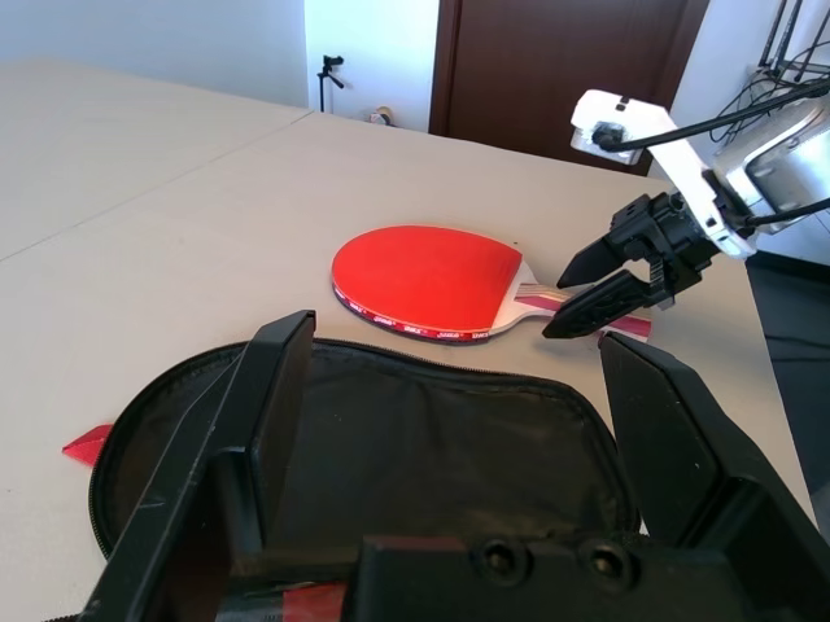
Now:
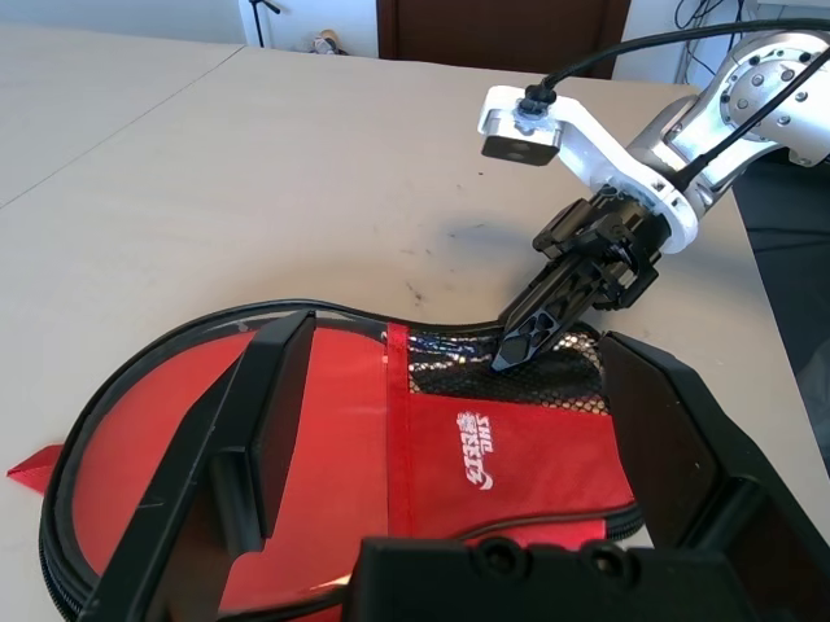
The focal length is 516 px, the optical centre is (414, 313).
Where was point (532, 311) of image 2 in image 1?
moved
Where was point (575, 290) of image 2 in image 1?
moved
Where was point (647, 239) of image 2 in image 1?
moved
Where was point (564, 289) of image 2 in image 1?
moved
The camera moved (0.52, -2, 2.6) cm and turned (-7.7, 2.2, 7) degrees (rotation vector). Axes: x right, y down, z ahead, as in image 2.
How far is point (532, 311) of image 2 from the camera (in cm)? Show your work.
Same point in image 1: it moved, so can't triangulate
Depth by eye ≈ 29.0 cm
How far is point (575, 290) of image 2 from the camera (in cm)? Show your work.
Same point in image 1: it moved, so can't triangulate
Depth by eye ≈ 29.0 cm
